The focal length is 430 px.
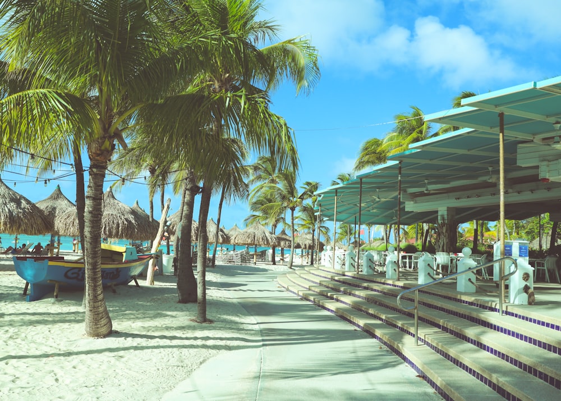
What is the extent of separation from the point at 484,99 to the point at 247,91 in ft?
14.2

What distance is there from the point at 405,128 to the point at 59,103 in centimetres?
2256

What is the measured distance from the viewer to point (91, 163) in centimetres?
657

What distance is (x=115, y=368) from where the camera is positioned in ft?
17.3

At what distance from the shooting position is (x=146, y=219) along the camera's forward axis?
2297cm

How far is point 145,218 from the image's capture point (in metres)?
23.0

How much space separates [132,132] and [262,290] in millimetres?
8172

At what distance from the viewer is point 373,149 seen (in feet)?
89.3

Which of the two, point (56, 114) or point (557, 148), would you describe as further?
point (557, 148)

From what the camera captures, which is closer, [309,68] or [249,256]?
[309,68]

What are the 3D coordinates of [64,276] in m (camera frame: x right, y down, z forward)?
(-5.18, 1.82, 10.30)

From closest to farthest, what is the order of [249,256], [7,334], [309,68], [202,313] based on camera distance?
[7,334] < [202,313] < [309,68] < [249,256]

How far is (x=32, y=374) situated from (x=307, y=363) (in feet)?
10.8

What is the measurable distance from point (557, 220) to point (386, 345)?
1159 centimetres

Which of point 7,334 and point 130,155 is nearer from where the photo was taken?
point 7,334

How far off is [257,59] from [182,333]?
5.16 metres

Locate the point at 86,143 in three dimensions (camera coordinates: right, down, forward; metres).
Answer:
(-2.92, -0.86, 6.46)

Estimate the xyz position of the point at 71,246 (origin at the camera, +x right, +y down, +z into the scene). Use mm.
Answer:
(-32067, 7102, 65938)

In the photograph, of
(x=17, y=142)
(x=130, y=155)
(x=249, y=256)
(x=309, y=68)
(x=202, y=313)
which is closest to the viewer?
(x=17, y=142)

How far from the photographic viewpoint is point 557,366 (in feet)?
12.3

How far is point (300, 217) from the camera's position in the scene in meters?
36.5

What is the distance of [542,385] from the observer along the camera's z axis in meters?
3.65

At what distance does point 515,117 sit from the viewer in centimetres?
680
